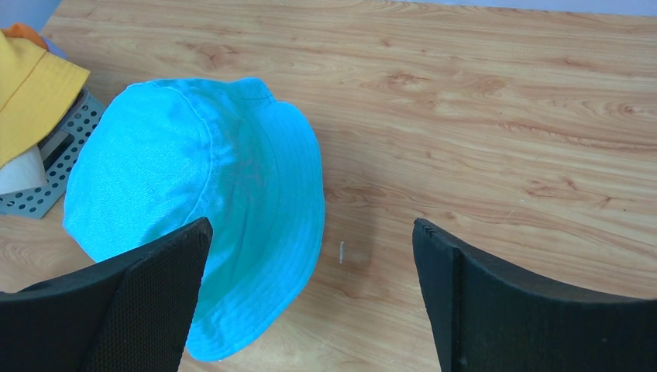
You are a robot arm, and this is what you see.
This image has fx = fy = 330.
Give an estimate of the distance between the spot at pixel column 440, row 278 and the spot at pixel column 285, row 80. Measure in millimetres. 453 mm
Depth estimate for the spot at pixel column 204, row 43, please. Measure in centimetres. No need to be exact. 58 cm
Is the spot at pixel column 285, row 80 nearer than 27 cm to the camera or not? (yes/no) no
